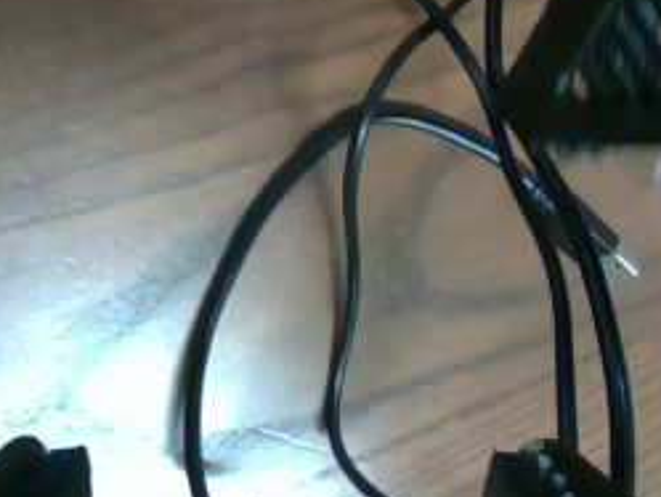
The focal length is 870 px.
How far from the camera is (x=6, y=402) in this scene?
20.8 cm

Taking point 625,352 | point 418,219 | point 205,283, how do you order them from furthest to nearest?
1. point 625,352
2. point 418,219
3. point 205,283

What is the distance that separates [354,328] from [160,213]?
0.06 metres

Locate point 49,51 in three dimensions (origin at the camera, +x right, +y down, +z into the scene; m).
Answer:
(-0.066, -0.046, 0.196)

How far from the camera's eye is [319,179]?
229 millimetres

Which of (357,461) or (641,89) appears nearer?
(641,89)

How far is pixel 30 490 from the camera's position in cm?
8.8

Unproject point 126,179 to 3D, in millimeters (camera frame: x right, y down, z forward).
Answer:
(-50, -17, 209)

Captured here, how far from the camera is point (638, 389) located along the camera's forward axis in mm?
284

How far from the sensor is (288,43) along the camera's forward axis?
0.717ft

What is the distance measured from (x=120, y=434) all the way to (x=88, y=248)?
0.05 meters

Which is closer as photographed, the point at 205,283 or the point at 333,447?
the point at 205,283

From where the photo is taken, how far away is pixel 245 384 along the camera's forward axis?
0.759 ft

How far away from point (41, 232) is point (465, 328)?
0.12 m

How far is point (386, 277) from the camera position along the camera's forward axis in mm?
242

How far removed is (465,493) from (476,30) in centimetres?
13.6

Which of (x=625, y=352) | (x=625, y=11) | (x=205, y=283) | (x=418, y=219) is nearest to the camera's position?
(x=625, y=11)

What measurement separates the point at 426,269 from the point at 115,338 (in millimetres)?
88

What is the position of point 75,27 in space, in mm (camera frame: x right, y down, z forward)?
(-60, -52, 198)

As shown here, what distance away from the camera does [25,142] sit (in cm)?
19.8

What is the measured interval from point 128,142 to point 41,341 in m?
0.05

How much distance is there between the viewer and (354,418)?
246 mm

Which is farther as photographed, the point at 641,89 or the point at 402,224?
the point at 402,224
